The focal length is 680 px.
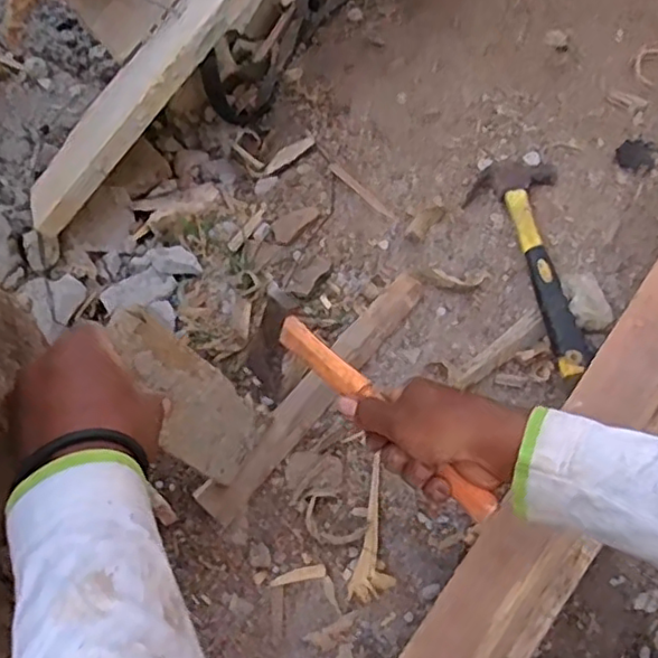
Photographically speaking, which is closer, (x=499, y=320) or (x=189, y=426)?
(x=189, y=426)

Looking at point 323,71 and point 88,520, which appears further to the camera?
point 323,71

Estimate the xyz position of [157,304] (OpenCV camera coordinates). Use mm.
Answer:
(-178, -23, 717)

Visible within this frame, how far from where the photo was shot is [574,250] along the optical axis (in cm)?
73.1

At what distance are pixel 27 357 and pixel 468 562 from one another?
366 mm

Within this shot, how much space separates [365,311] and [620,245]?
0.928 feet

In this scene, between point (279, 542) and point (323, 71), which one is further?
point (323, 71)

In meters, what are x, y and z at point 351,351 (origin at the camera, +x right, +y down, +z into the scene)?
(0.023, 0.024, 0.681)

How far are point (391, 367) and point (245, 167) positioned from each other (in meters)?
0.30

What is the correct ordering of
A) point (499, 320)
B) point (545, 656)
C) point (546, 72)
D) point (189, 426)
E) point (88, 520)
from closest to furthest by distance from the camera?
point (88, 520) < point (189, 426) < point (545, 656) < point (499, 320) < point (546, 72)

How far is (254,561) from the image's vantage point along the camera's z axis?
0.62m

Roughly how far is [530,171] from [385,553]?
44.3 centimetres

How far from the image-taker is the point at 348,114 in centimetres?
84.5

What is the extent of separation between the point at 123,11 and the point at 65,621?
71.8 cm

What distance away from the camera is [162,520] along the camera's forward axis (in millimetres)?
632

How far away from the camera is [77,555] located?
0.29 meters

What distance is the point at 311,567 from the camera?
0.62m

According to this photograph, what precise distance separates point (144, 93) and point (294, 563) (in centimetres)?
47.1

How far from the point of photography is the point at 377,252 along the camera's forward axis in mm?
751

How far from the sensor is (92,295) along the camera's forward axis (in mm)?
727

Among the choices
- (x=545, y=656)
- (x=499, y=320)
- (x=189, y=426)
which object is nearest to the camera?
(x=189, y=426)

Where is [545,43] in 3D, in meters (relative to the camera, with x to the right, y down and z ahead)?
(0.260, -0.338, 0.841)

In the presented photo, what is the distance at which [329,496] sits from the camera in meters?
0.63
